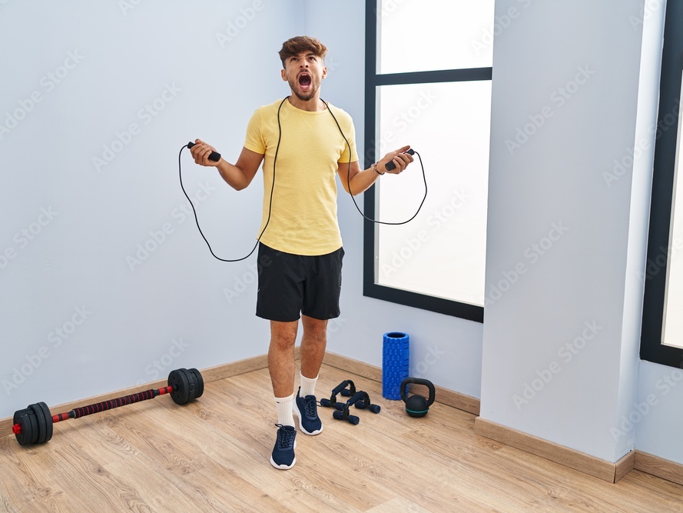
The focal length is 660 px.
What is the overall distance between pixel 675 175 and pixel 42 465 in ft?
7.88

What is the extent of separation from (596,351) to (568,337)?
0.11 metres

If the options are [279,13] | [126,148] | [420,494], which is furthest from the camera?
[279,13]

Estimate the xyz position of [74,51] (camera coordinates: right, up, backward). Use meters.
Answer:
(-1.06, 0.81, -2.59)

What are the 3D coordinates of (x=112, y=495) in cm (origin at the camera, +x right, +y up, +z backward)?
(-74, -77, -211)

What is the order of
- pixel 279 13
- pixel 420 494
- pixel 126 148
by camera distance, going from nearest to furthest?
pixel 420 494, pixel 126 148, pixel 279 13

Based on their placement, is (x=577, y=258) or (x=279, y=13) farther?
(x=279, y=13)

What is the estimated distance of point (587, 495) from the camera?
2156mm

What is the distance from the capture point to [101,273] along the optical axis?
2.78 meters

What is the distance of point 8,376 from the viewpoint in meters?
2.56

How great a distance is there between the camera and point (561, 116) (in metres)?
2.30

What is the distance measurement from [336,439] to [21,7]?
2022 millimetres

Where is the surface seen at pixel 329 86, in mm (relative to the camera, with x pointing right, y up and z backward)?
(-63, 872, -3367)

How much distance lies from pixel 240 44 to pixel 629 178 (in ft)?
6.24

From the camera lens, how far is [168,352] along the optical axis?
120 inches

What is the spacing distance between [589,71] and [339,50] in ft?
4.70

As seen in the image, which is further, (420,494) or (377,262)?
(377,262)

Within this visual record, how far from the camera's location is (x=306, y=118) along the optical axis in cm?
233

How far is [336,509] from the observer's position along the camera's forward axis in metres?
2.04

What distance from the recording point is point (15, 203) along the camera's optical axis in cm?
251

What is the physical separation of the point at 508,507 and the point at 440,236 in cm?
130

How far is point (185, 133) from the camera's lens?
2997 millimetres

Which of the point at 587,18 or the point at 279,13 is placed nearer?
the point at 587,18
